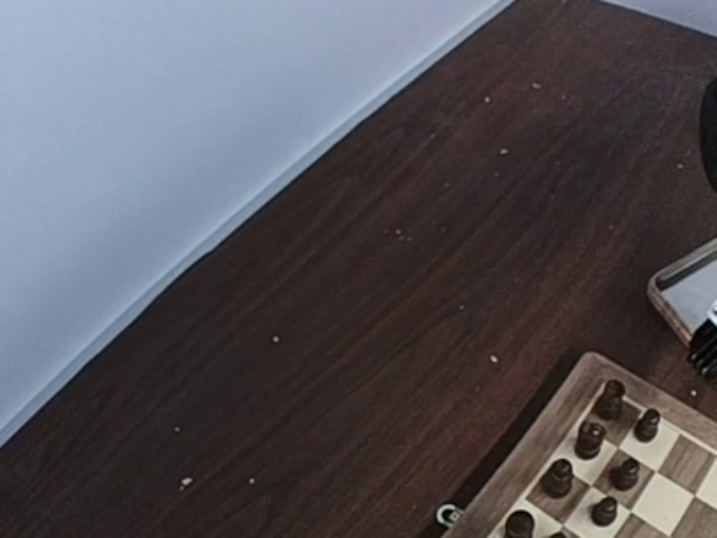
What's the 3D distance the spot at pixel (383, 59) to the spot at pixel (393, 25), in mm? 42 millimetres
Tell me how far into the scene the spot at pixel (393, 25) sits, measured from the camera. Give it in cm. 64.8 centimetres
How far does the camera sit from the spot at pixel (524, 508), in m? 0.335 metres
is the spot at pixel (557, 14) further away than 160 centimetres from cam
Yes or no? no
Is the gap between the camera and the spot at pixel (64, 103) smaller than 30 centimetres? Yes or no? no
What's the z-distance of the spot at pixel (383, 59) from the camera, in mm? 660 millimetres
